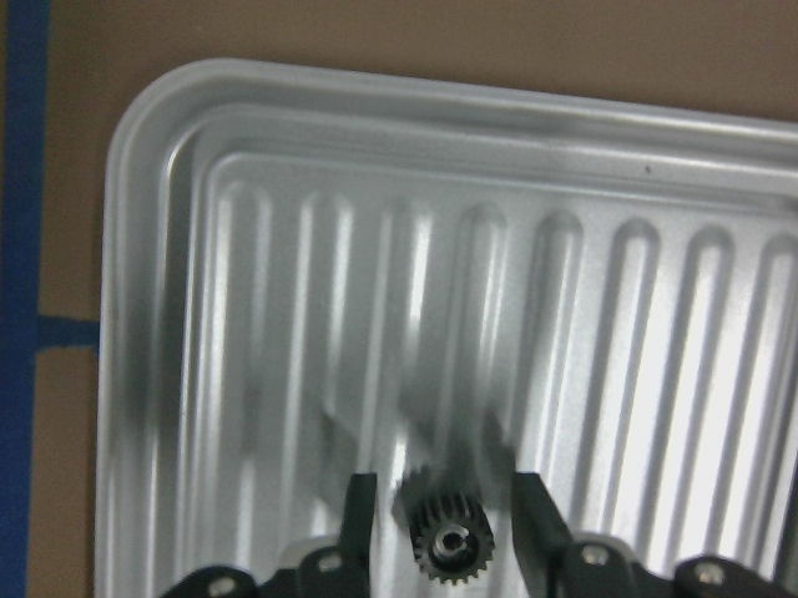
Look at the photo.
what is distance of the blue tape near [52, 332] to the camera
0.15 m
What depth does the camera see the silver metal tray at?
0.15 m
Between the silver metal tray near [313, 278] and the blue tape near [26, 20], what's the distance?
0.09 m
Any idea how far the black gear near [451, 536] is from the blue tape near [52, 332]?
0.12 m
